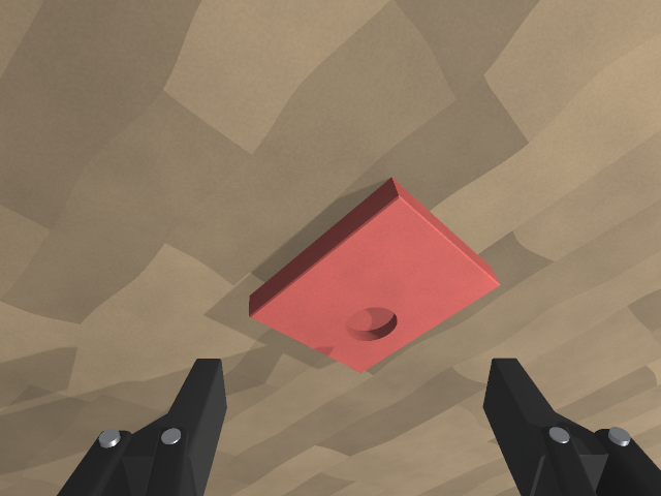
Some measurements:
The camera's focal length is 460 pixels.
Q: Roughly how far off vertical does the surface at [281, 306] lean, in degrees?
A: 90
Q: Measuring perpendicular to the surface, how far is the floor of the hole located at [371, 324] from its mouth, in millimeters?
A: 5
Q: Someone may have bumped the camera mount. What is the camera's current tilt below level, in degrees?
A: 48
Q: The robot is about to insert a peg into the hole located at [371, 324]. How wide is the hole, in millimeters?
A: 20
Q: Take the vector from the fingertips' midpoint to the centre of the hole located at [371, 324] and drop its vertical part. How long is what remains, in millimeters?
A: 12
